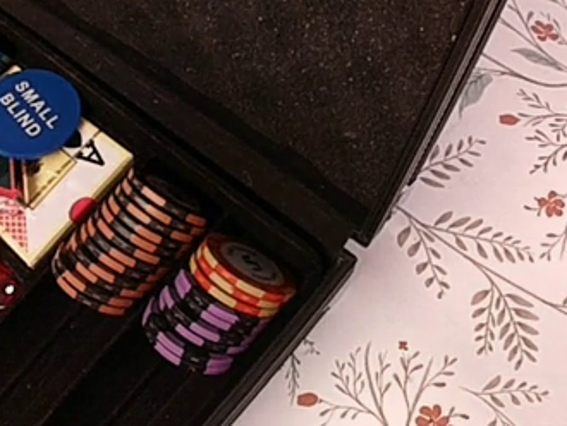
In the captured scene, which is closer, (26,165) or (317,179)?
(317,179)

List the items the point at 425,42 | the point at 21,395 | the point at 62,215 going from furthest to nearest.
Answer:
the point at 62,215
the point at 21,395
the point at 425,42

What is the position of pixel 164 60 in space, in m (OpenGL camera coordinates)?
(-0.050, 0.065, -0.239)

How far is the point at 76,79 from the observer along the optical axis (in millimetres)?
247

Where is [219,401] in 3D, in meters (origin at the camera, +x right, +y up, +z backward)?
(-0.022, -0.066, -0.198)

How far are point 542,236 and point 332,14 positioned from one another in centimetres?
14.3

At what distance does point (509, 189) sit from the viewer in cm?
25.8

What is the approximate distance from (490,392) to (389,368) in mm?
44

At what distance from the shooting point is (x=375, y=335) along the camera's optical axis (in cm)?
23.5

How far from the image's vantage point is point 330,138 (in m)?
0.21

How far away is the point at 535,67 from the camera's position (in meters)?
0.28

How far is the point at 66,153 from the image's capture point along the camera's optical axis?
0.800 ft

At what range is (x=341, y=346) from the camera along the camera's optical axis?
233 mm

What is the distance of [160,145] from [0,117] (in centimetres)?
7.9

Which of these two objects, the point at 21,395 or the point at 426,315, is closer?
the point at 21,395

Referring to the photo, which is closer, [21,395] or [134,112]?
[21,395]

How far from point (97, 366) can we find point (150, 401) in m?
0.03

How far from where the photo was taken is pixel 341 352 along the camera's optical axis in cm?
23.2

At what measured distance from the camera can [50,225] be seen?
23.1cm

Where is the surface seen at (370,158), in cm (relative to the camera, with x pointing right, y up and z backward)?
(3.0, 1.9, -20.1)

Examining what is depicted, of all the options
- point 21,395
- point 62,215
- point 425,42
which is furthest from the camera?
point 62,215

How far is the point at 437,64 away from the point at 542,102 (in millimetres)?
142

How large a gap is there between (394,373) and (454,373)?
2.5cm
